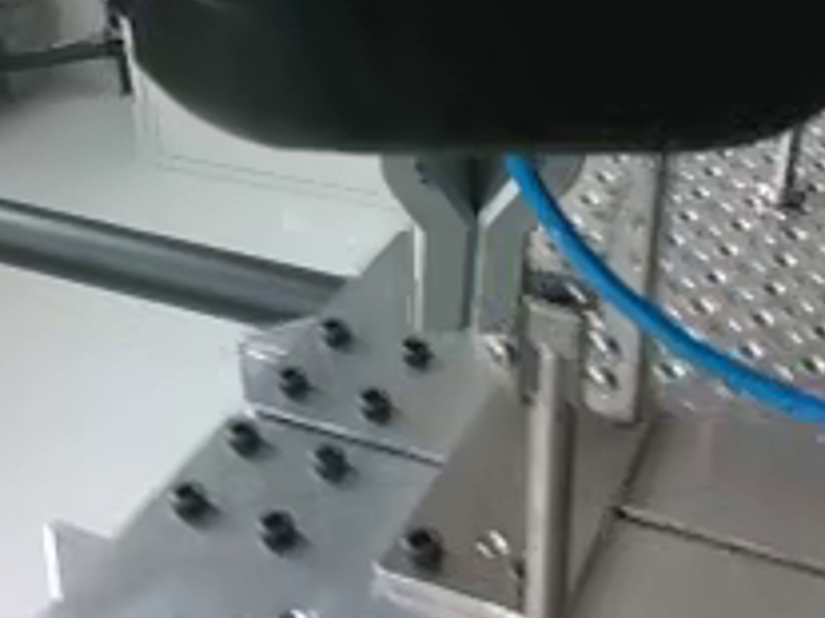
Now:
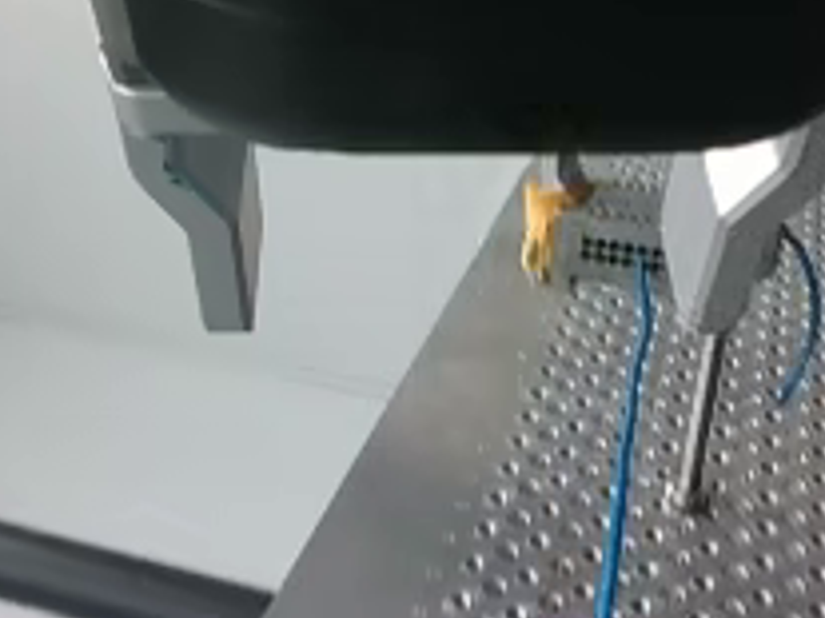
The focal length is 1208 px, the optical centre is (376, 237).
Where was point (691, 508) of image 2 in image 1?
[783, 204]
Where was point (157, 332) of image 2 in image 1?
[329, 181]
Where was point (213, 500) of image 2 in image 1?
hidden
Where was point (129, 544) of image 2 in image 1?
hidden
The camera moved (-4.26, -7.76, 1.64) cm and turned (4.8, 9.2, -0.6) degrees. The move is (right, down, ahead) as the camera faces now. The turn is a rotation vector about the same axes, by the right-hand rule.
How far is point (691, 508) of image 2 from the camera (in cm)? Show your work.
Same point in image 1: (783, 204)
Lens distortion: small
Corrected for the turn = (783, 204) rotated by (-4.8, -9.2, 0.6) degrees = (576, 308)
Parallax in y = 308 - 508 = -200 px
Pixels from centre = 308 - 237 = 71 px
Depth = (focal length * move down - pixels from centre * move ahead) / parallax = (1208 * (-7.76) - 71 * 1.64) / (-200) = (-9374.08 - 116.44) / (-200) = -9490.52 / (-200) = 47.5 cm
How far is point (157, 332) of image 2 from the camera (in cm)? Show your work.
Same point in image 1: (329, 181)
Lens distortion: small
Corrected for the turn = (329, 181) rotated by (-4.8, -9.2, 0.6) degrees = (132, 281)
Parallax in y = 281 - 332 = -51 px
Pixels from centre = 281 - 237 = 44 px
Depth = (focal length * move down - pixels from centre * move ahead) / parallax = (1208 * (-7.76) - 44 * 1.64) / (-51) = (-9374.08 - 72.16) / (-51) = -9446.24 / (-51) = 185.2 cm
